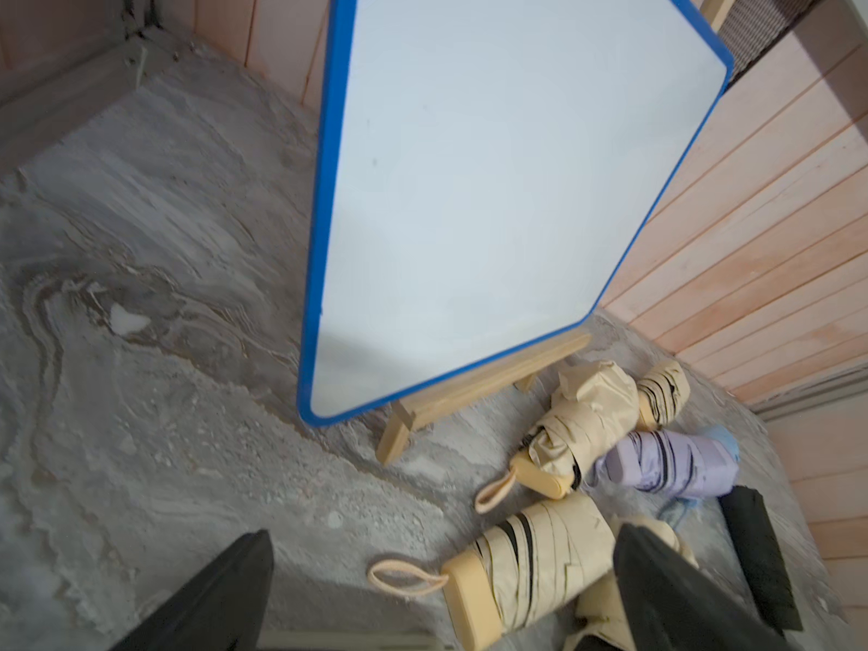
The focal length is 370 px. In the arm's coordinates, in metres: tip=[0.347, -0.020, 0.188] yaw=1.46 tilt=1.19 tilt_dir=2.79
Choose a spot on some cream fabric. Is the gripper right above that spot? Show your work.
Cream fabric: at (546, 553)
Spot straight below the gripper: (295, 596)
Error right in the picture ~ 0.171 m
Error up in the picture ~ 0.029 m
Picture right, in the arm's axes = (cos(yaw), sin(yaw)) = (cos(1.46), sin(1.46)) = (0.111, 0.994)
Picture up, in the arm's axes = (-sin(yaw), cos(yaw)) = (-0.994, 0.111)
Move = error right * picture right + error up * picture up = 0.171 * (0.111, 0.994) + 0.029 * (-0.994, 0.111) = (-0.010, 0.173) m
New position = tip + move = (0.347, -0.020) + (-0.010, 0.173) = (0.337, 0.153) m
Length of the move = sqrt((-0.010)**2 + 0.173**2) = 0.173 m
Lined up (within 0.02 m)? 0.173 >= 0.02, so no
